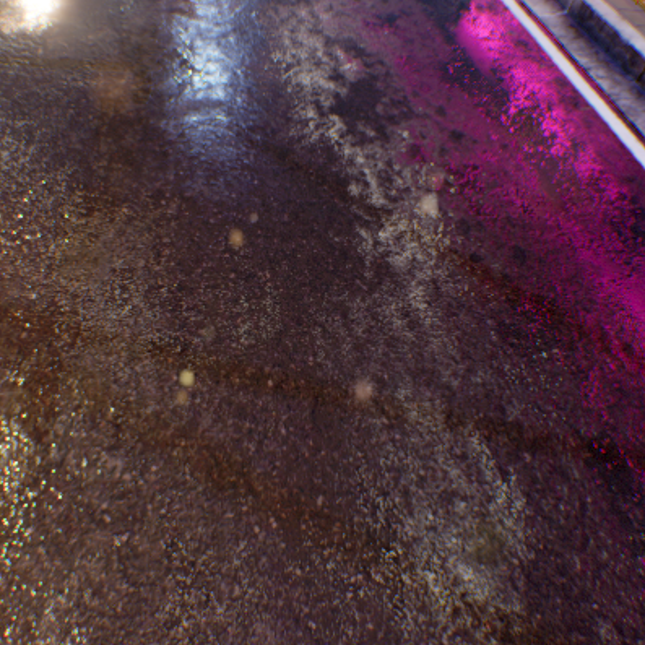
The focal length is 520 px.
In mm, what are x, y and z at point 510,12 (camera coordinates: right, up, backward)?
(1904, 3173, -5318)

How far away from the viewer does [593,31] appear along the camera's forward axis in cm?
507

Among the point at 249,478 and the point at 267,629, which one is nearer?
the point at 267,629

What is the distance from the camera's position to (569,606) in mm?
1965

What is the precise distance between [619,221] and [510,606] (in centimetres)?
254

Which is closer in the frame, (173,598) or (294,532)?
(173,598)

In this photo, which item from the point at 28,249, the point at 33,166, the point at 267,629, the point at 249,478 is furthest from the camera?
the point at 33,166

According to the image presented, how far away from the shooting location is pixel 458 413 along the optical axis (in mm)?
2370

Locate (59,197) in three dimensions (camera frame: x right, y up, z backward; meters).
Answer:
(-1.47, 0.70, -2.77)

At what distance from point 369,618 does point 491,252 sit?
204 cm

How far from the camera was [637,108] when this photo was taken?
438 cm

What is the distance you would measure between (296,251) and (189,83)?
1788 mm

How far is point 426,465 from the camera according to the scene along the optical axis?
2195 mm

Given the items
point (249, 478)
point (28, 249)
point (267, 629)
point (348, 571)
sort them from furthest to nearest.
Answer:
point (28, 249), point (249, 478), point (348, 571), point (267, 629)

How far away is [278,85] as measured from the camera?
3.82 metres

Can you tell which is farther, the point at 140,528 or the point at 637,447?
the point at 637,447

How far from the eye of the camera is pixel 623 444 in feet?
7.93

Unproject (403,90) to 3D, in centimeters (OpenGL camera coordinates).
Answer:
(62, 182, -404)

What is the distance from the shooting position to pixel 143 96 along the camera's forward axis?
11.4 ft

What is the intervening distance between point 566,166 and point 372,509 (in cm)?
289

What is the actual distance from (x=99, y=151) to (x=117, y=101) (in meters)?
0.57

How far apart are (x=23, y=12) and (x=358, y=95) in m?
2.77

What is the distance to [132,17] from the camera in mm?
4135
